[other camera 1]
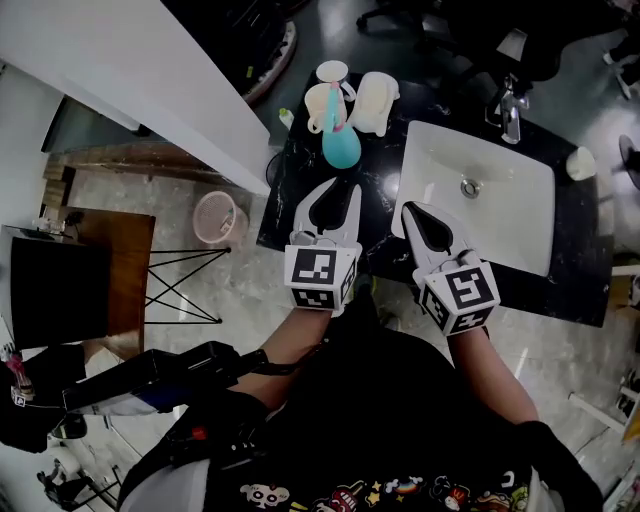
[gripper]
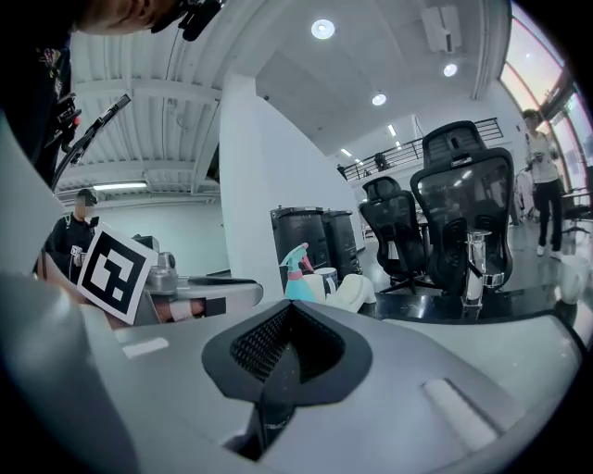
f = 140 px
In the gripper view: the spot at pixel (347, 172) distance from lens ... 20.1 ft.
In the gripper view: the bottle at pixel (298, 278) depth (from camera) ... 0.9 ft.
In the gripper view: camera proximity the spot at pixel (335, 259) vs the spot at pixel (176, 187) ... The spot at pixel (335, 259).
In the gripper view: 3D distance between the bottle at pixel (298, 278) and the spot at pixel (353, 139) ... 23.2 ft.
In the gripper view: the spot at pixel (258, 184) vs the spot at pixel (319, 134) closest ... The spot at pixel (258, 184).
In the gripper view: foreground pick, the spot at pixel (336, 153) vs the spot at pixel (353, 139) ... The spot at pixel (353, 139).
